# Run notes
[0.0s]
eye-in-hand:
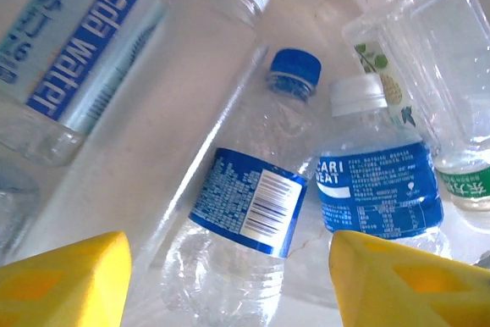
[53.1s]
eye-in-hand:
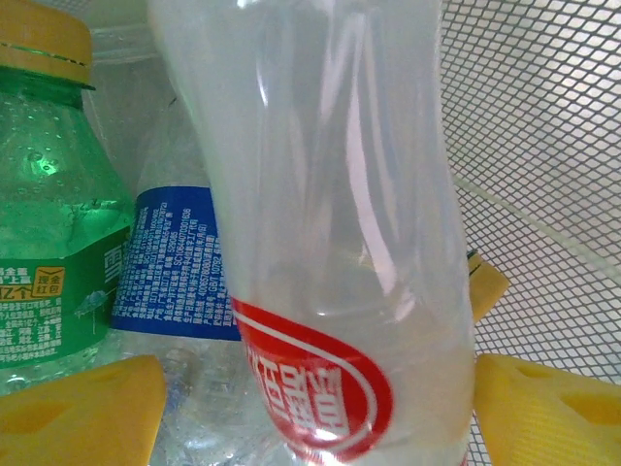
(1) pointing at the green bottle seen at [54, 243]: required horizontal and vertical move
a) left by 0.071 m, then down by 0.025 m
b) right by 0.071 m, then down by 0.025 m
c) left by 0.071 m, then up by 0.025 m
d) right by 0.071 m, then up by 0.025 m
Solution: c
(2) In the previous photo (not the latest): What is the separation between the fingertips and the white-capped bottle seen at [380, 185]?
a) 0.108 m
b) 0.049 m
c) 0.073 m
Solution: a
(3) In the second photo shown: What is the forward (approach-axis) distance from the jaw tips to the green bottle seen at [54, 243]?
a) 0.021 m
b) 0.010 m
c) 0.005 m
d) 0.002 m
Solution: a
